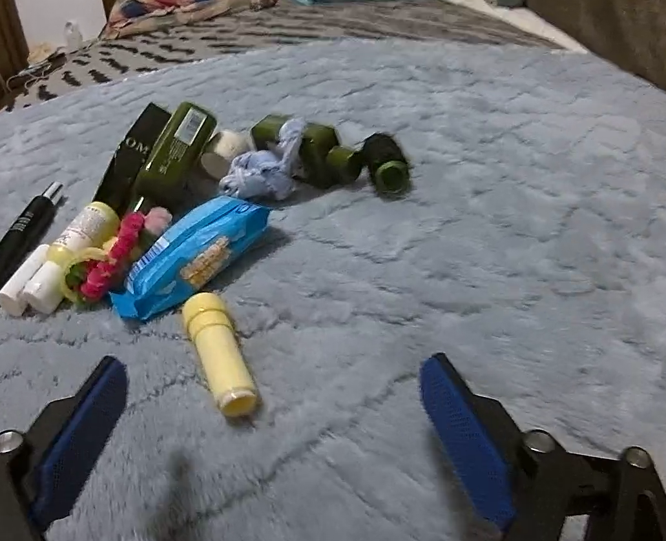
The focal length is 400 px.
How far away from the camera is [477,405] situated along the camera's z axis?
0.289ft

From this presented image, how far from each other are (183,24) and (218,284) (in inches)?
55.17

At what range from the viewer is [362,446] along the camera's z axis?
13.4 cm

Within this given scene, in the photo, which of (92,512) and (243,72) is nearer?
(92,512)

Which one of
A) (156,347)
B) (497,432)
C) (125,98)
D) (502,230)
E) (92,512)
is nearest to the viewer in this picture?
(497,432)

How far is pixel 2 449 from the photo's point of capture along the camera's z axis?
0.175ft

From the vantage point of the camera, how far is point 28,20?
128.2 cm

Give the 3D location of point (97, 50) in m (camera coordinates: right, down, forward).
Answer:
(-0.810, -0.794, 1.077)

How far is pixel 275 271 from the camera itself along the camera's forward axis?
0.200 meters

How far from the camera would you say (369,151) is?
24.3 cm

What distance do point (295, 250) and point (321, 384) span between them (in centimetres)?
8.4

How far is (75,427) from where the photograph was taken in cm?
7.0

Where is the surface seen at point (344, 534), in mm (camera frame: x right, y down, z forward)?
(7, 89, 114)

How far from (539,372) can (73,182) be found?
0.385m

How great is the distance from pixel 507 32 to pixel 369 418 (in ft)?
3.262

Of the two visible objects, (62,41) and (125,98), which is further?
(62,41)

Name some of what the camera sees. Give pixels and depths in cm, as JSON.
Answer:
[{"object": "bluish crumpled cloth", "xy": [265, 170], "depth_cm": 23.9}, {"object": "yellow bottle", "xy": [223, 363], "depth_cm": 14.3}, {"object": "blue wrapper pack", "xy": [194, 260], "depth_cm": 18.3}]

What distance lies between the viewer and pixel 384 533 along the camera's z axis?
0.114 metres
